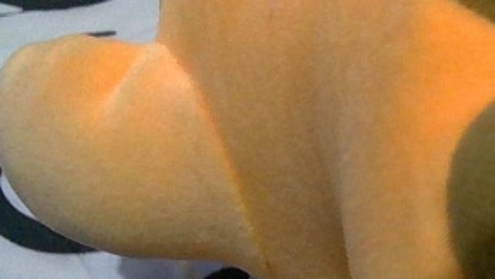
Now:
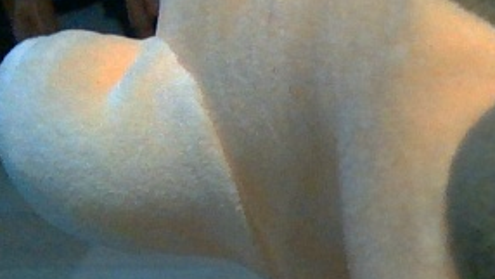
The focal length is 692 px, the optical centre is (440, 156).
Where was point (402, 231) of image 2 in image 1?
moved
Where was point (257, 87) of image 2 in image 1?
moved
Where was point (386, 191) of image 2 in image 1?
moved
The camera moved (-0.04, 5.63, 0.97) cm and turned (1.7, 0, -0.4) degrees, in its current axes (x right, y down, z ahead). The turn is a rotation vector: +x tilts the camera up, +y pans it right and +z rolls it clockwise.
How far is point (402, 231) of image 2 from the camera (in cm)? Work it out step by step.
Match in image 1: it moved, so can't triangulate
Depth by eye ≈ 6.1 cm
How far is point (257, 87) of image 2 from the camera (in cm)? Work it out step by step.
Match in image 1: it moved, so can't triangulate
Depth by eye ≈ 10.2 cm
